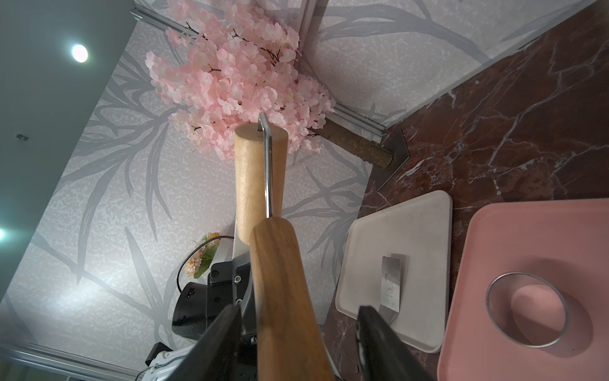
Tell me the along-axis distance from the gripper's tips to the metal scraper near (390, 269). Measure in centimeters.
29.4
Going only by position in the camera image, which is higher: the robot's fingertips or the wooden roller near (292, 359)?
The robot's fingertips.
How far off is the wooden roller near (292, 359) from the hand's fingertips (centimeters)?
2.2
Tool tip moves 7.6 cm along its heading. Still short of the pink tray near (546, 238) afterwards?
Yes.
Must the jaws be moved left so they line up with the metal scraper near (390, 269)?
No.
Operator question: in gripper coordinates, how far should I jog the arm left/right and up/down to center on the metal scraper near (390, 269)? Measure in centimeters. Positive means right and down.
20.4, 26.9
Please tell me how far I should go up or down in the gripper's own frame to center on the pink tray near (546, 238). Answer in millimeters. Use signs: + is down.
73
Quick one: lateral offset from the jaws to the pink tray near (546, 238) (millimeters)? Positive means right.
297
